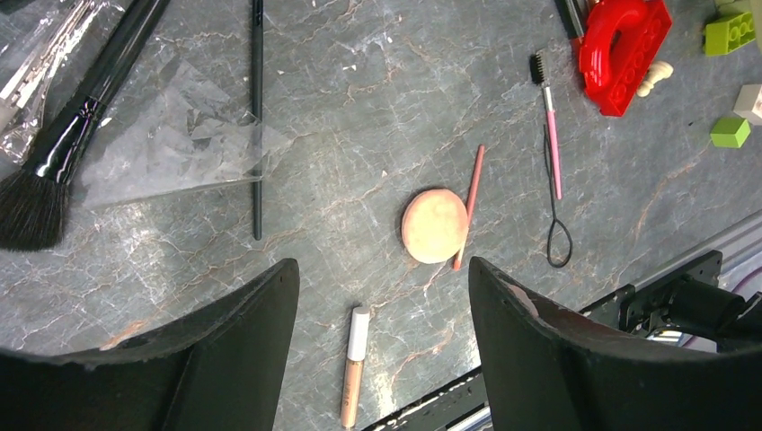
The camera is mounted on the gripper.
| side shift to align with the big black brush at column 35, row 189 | Left: 16.7cm |
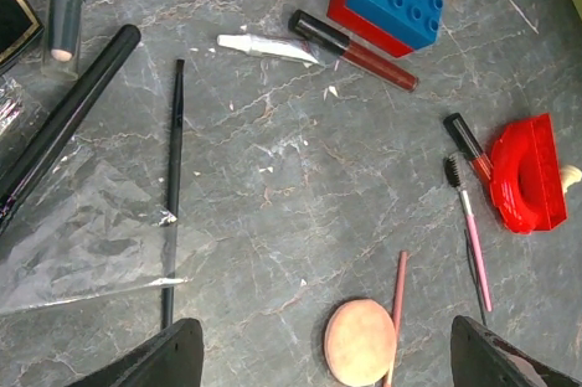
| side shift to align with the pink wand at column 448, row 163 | Right: 9.5cm |
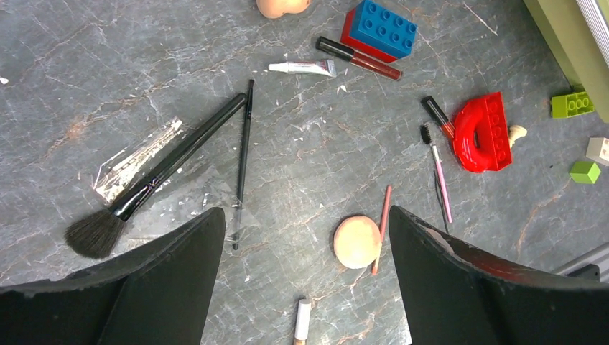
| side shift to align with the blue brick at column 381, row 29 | Right: 7.3cm |
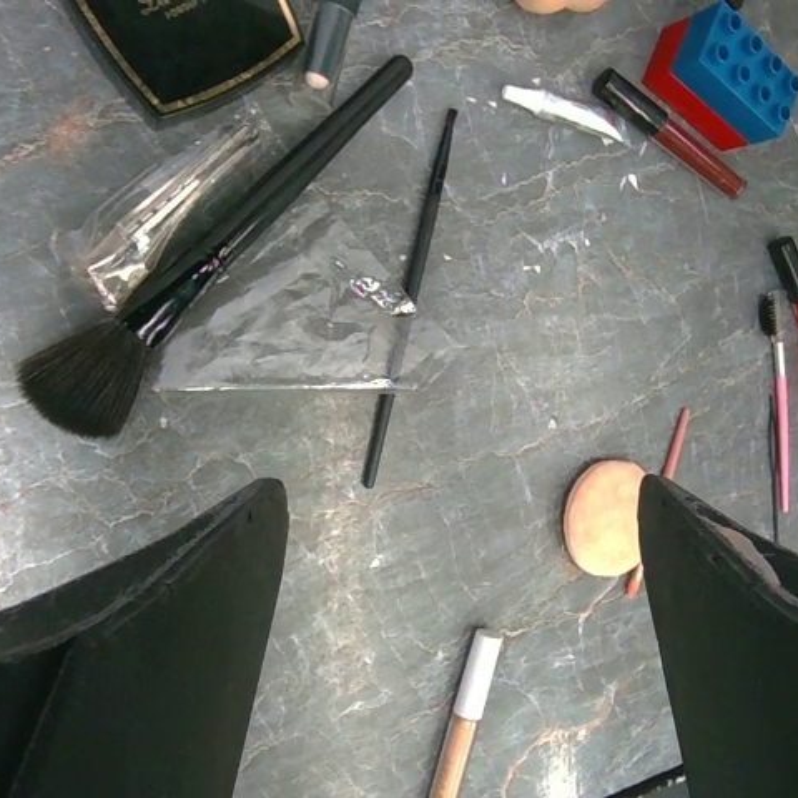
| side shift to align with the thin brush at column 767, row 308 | Right: 17.4cm |
